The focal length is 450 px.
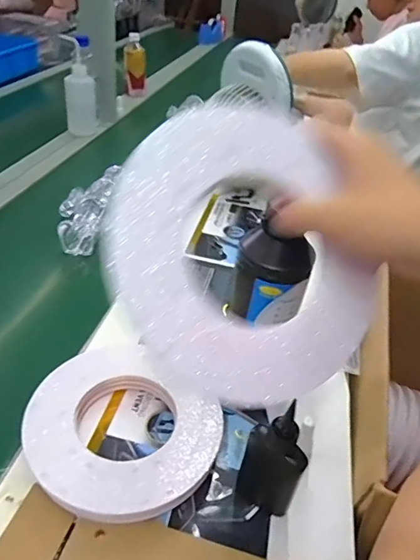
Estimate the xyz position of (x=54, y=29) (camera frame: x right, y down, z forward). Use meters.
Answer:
(-0.647, -1.047, 1.858)

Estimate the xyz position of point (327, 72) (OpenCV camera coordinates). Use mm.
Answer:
(284, -502, 1076)

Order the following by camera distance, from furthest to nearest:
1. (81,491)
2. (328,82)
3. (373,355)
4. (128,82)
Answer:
(128,82), (328,82), (373,355), (81,491)

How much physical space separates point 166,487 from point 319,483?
161mm

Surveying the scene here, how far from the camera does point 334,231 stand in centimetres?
31.0

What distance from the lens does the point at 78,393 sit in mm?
467

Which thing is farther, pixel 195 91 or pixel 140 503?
pixel 195 91

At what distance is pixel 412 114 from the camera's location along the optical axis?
1138 mm

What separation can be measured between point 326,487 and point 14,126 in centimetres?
158.5

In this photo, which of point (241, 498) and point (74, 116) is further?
point (74, 116)

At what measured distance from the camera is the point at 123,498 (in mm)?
390

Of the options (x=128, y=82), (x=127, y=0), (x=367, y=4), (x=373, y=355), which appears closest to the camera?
(x=373, y=355)

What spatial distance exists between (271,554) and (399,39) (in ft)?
3.695

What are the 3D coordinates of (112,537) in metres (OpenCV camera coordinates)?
(-0.085, 0.225, 0.390)

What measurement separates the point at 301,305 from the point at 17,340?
0.362 m

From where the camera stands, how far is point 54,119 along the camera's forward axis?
5.554ft

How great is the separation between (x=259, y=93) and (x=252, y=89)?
1.5 centimetres

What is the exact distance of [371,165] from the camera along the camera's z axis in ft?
1.009

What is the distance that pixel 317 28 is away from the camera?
222.4cm

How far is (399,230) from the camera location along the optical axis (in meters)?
0.292

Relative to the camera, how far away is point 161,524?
0.408 metres

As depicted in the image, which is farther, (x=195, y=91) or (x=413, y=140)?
(x=195, y=91)

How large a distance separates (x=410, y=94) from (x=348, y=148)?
965mm
